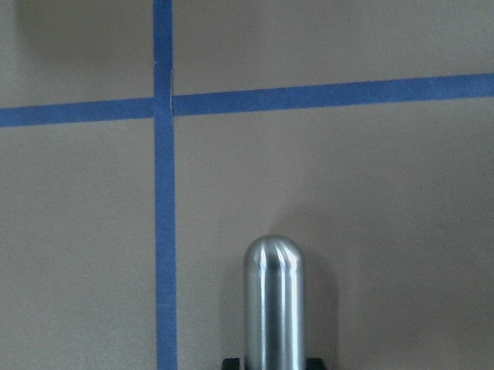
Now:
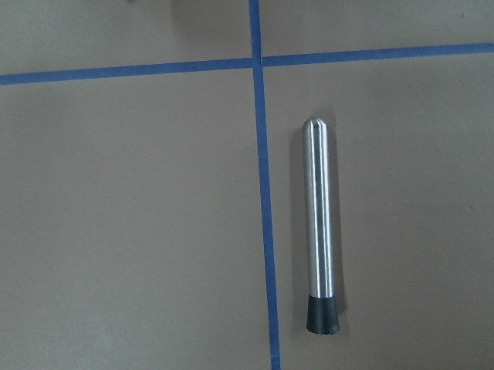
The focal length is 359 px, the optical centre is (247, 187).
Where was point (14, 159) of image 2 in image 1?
out of view
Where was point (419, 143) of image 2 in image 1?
out of view
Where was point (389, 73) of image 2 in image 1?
[463, 133]
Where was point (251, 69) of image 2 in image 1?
[150, 121]
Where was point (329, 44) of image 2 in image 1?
[317, 67]
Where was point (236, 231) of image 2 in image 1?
out of view
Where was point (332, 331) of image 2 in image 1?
out of view
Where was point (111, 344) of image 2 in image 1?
out of view
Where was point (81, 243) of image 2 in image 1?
out of view
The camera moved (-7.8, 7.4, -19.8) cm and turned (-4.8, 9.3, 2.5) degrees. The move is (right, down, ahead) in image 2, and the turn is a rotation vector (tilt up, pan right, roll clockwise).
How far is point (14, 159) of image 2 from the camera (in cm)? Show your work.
Same point in image 1: out of view, so can't triangulate
Estimated depth ≈ 36.0 cm
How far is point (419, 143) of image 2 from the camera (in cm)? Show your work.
Same point in image 1: out of view, so can't triangulate
Estimated depth ≈ 35.9 cm
